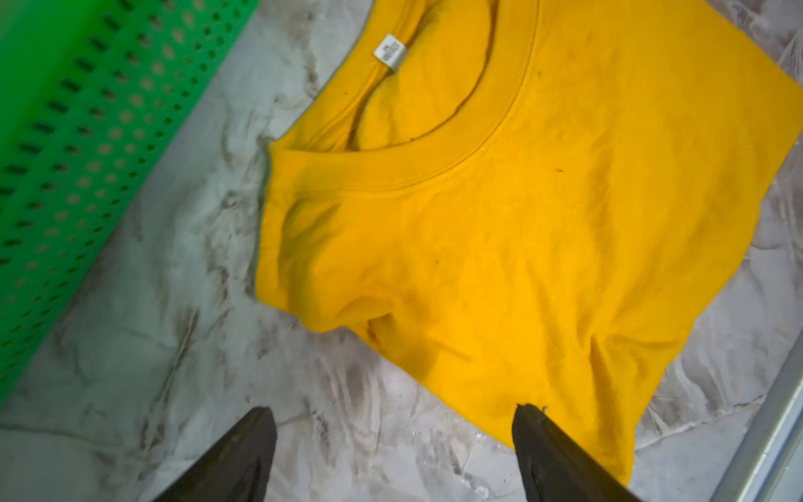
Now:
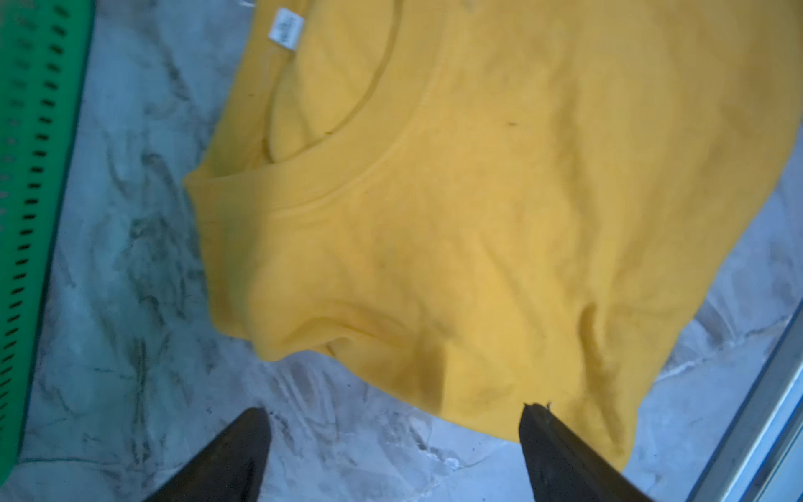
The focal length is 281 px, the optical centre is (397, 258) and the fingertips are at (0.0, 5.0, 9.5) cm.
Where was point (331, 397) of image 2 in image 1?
[380, 405]
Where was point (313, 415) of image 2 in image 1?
[357, 421]
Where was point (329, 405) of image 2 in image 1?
[376, 413]
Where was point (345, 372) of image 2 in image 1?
[400, 381]
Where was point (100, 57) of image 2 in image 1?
[246, 45]
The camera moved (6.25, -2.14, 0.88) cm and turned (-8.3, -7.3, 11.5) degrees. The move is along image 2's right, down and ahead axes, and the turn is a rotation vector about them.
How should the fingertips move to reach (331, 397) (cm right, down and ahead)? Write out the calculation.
Same point in image 1: (380, 405)
Lens distortion: small
Corrected for the turn = (380, 405) rotated by (8.3, 7.3, -11.5) degrees = (440, 354)
Disparity in x = 440 - 331 = 109 px
Pixels from centre = 440 - 397 = 43 px
Depth = (focal length * move right - pixels from centre * move ahead) / disparity = (281 * 6.25 - 43 * 0.88) / 109 = (1756.25 - 37.84) / 109 = 1718.41 / 109 = 15.8 cm
Right of the camera ≈ -3.7 cm
Down from the camera ≈ 7.3 cm
From the fingertips = (right, down, depth) - fingertips = (-3.7, 7.3, 15.8) - (0.0, 5.0, 9.5) = (-3.7, 2.3, 6.3) cm
Between the fingers? no
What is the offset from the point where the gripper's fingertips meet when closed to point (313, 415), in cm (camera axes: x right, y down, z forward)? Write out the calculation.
Same point in image 1: (357, 421)
Lens distortion: small
Corrected for the turn = (357, 421) rotated by (8.3, 7.3, -11.5) degrees = (421, 371)
Disparity in x = 421 - 313 = 108 px
Pixels from centre = 421 - 397 = 24 px
Depth = (focal length * move right - pixels from centre * move ahead) / disparity = (281 * 6.25 - 24 * 0.88) / 108 = (1756.25 - 21.12) / 108 = 1735.13 / 108 = 16.1 cm
Right of the camera ≈ -4.8 cm
Down from the camera ≈ 8.4 cm
From the fingertips = (right, down, depth) - fingertips = (-4.8, 8.4, 16.1) - (0.0, 5.0, 9.5) = (-4.8, 3.4, 6.6) cm
Between the fingers? no
